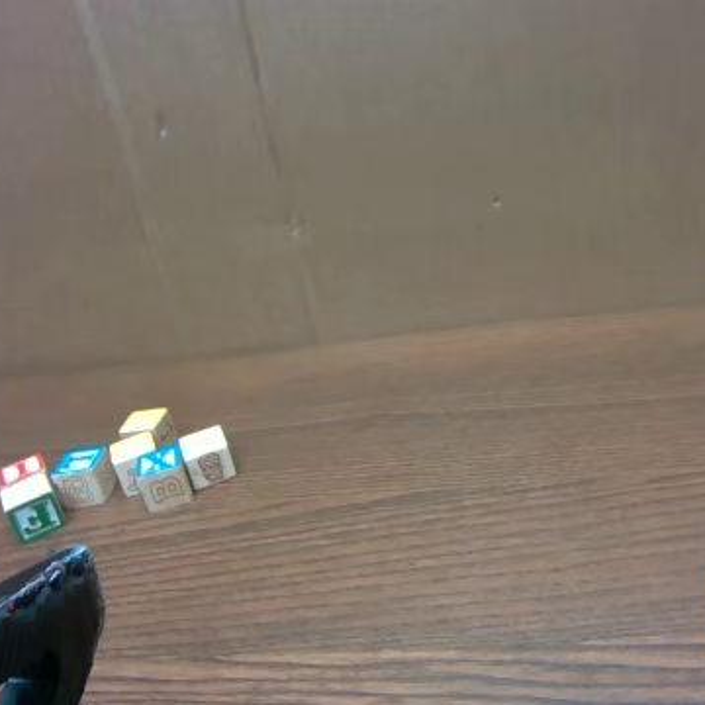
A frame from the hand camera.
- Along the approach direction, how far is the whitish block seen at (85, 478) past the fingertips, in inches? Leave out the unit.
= 11.4
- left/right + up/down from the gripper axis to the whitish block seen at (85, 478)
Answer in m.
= 0.224 left / 0.194 down
